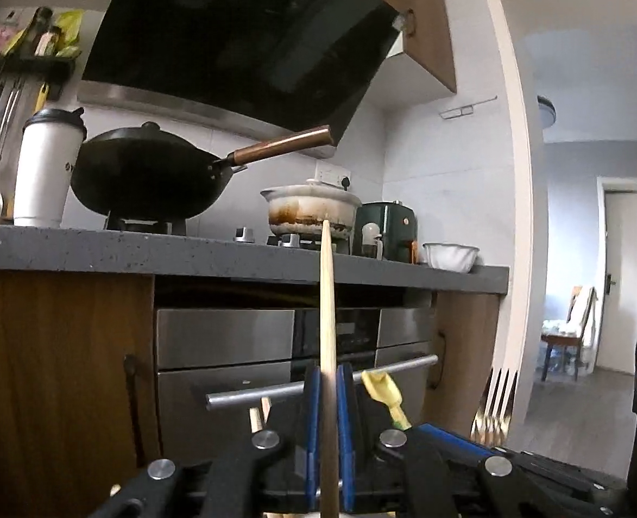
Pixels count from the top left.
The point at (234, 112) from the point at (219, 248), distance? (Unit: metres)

I'd say 0.733 m.

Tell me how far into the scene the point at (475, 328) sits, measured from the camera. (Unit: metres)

The camera is 0.876 m from the point at (475, 328).

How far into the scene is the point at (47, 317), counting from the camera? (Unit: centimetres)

Depth: 26.7 cm.

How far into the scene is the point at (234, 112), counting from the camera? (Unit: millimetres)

That's 944 mm.

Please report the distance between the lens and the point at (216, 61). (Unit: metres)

0.811 m, roughly.

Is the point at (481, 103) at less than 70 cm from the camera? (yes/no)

no

